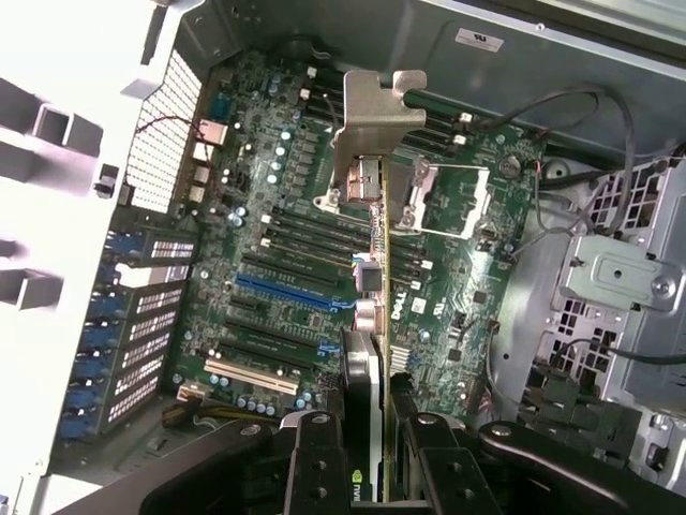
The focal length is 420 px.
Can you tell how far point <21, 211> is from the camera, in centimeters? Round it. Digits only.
40
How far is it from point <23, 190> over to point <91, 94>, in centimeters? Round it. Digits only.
11
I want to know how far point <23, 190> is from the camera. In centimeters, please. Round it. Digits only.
40
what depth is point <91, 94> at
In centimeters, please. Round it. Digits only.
40
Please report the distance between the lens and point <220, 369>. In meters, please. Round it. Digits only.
0.38
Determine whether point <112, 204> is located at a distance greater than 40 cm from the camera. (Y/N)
N.
